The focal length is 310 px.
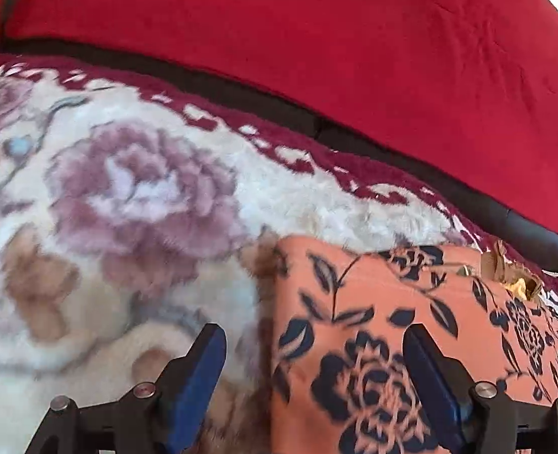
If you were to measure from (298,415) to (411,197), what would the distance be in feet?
0.843

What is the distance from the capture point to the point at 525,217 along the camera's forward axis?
1.353ft

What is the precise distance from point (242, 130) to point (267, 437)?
252 millimetres

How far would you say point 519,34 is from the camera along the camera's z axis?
0.326 meters

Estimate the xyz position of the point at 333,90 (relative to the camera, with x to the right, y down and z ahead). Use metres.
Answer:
(0.062, -0.166, 0.344)

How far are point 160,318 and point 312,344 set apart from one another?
0.248ft

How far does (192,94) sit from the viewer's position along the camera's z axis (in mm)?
296

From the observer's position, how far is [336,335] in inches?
5.59

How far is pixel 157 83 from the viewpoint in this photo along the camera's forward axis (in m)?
0.282

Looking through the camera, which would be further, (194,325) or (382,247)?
(382,247)

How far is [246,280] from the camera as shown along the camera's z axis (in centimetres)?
18.2

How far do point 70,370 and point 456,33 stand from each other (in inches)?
21.29

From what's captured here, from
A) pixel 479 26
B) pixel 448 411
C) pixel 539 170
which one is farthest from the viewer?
pixel 539 170

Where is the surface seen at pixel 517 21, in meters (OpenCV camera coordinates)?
(0.392, -0.369, 0.319)

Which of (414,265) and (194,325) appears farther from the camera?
(414,265)

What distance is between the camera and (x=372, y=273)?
17.6 cm

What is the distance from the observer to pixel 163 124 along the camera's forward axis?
22.5 cm

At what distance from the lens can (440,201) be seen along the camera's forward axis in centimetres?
31.5

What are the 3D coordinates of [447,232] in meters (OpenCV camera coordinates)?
(0.168, 0.003, 0.276)

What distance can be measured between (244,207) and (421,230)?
0.546 feet

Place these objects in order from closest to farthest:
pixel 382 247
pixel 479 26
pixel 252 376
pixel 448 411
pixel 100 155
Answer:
pixel 448 411 < pixel 252 376 < pixel 100 155 < pixel 382 247 < pixel 479 26

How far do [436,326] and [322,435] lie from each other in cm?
9.7

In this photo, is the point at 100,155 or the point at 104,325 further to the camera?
the point at 100,155
